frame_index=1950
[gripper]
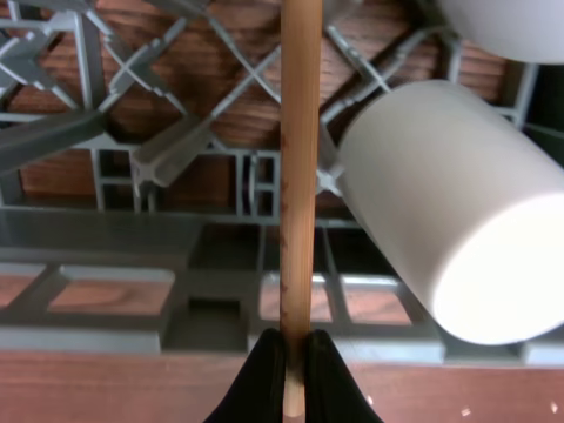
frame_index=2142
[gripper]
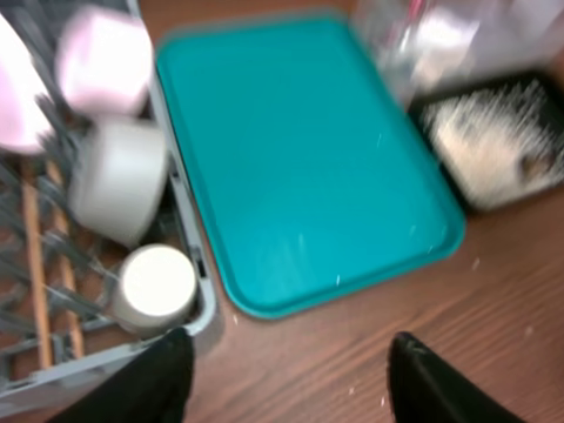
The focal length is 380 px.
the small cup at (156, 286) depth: 30.2 cm
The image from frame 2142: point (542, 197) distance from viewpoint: 52.0 cm
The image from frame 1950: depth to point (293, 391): 9.3 cm
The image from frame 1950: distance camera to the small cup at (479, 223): 10.3 cm
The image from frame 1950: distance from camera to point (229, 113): 19.4 cm
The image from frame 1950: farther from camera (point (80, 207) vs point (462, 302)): point (80, 207)
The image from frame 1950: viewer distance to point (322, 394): 6.2 cm
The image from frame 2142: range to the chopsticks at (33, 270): 37.6 cm
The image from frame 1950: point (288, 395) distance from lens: 9.4 cm
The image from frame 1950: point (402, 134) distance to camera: 14.0 cm
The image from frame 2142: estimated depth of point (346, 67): 56.9 cm
